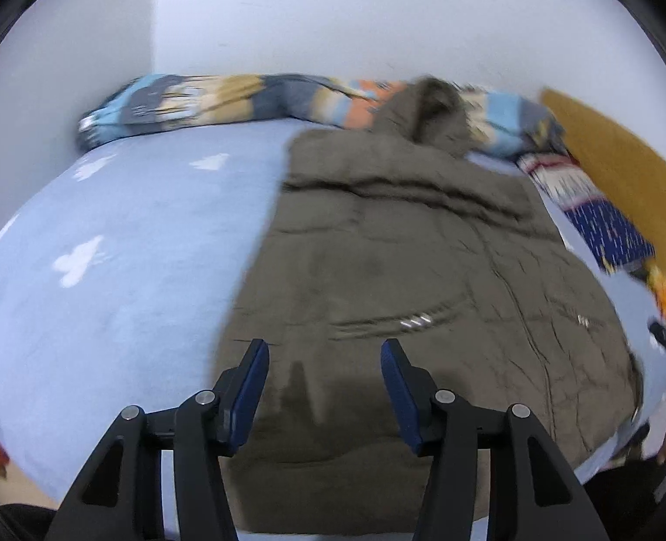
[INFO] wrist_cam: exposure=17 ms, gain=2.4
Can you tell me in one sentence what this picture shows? A brownish hooded garment lies spread out on a light blue sheet, with a colourful rolled-up fabric behind it and two dark gripper fingers in the foreground.
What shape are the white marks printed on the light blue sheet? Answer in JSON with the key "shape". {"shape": "small rounded blobs, a bit like clouds or hearts"}
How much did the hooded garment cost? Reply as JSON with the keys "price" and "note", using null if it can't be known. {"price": null, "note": "The photo doesn't show what the garment cost, so I can't tell."}
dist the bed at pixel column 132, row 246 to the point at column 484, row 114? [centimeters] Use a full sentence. The bed at pixel column 132, row 246 and the point at column 484, row 114 are 96.4 centimetres apart.
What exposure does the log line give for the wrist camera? The log line gives an exposure of 17 ms.
